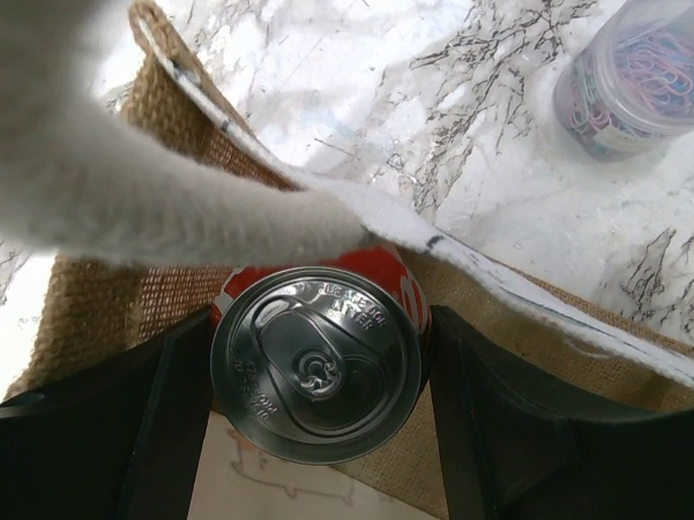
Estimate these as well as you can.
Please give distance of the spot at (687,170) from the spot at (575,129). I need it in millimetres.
62 millimetres
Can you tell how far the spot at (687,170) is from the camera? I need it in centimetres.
22.4 centimetres
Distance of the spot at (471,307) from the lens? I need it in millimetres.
226 millimetres
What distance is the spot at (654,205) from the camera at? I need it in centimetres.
22.5 centimetres
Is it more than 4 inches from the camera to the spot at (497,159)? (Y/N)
Y
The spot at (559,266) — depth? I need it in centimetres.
22.6 centimetres
